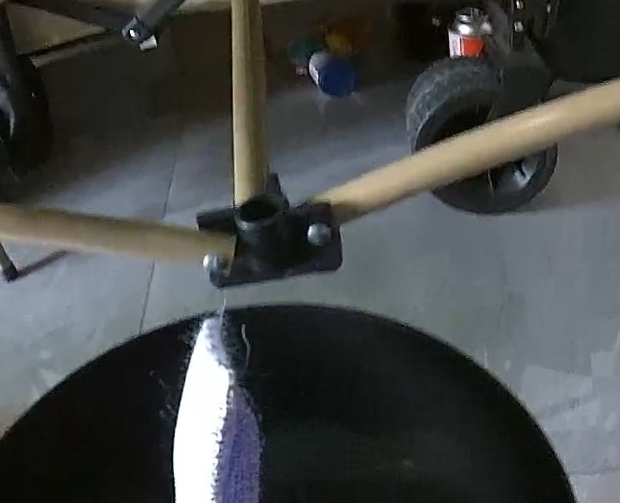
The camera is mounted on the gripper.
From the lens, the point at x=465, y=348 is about 59 centimetres away.
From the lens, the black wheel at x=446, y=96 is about 67 centimetres away.
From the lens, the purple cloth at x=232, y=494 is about 11 centimetres away.
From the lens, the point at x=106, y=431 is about 25 centimetres away.
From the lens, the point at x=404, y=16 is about 108 centimetres away.
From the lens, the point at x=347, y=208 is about 23 centimetres away.
